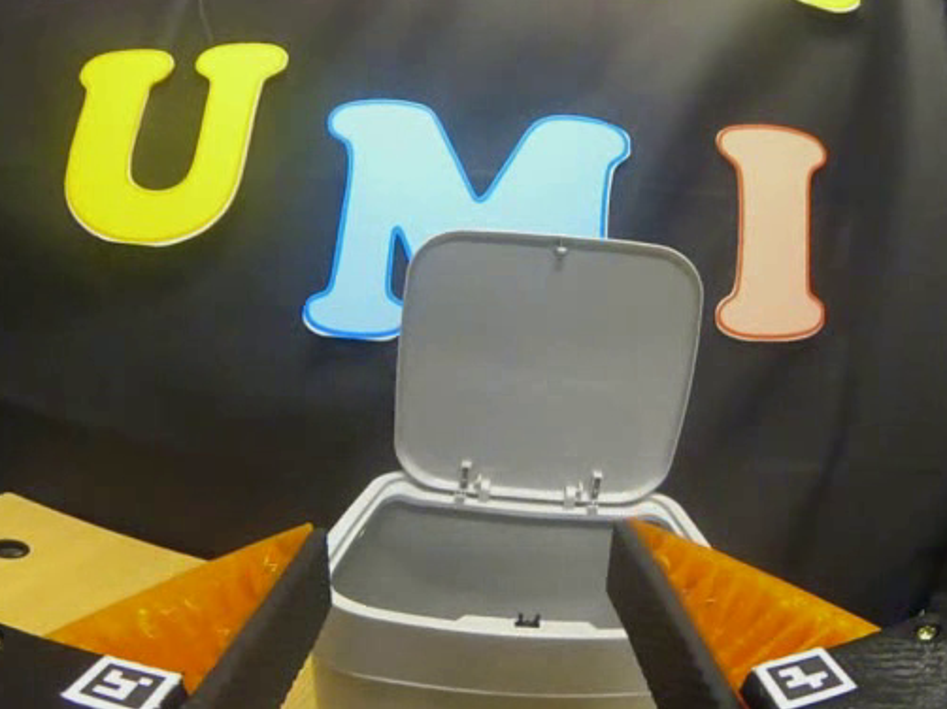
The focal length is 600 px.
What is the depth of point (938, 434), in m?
0.652
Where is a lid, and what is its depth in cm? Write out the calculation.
Location: (549, 319)
Opposite edges: (398, 357), (691, 378)
Span in the image = sqrt((691 - 398)^2 + (378 - 357)^2) = 294 px
True span: about 20.6 cm
Depth = focal length * true span / span in the image = 600 * 20.6 / 294 = 42.0 cm
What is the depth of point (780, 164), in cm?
69.4
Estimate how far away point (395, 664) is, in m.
0.206
